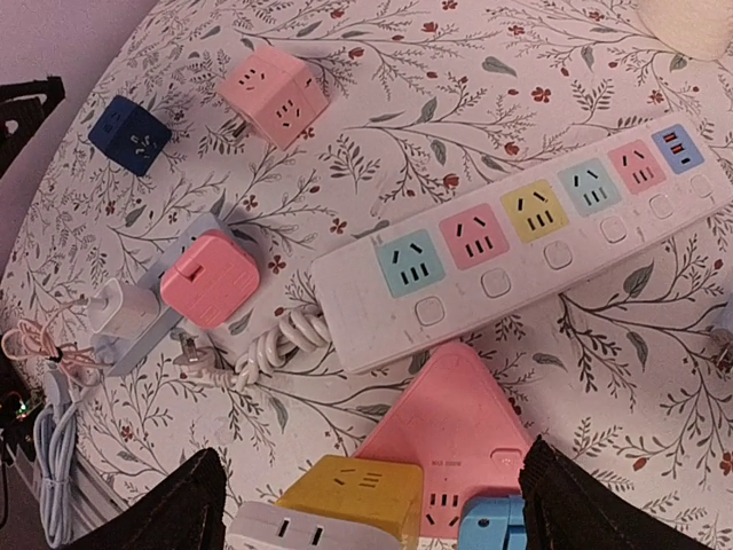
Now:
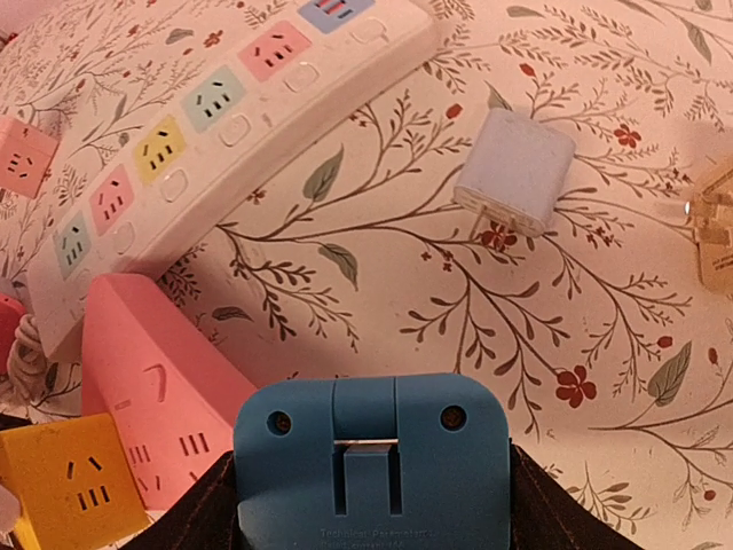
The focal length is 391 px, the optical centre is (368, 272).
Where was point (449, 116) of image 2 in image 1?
[715, 267]
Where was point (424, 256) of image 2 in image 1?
[684, 360]
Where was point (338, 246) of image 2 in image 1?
[639, 336]
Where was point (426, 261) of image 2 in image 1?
[684, 364]
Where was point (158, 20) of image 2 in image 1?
[465, 33]
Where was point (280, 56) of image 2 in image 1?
[644, 177]
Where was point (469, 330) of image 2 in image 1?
[693, 414]
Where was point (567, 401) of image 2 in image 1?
[722, 470]
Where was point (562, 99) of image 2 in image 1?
out of view
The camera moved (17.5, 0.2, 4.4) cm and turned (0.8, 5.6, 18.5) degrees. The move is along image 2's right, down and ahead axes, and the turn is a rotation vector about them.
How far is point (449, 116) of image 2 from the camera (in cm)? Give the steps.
Same point in image 1: (715, 267)
Lens distortion: too large to triangulate
Depth by eye: about 18.3 cm
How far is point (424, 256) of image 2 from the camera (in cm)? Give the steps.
Same point in image 1: (684, 360)
Lens distortion: too large to triangulate
Depth by eye: about 17.3 cm
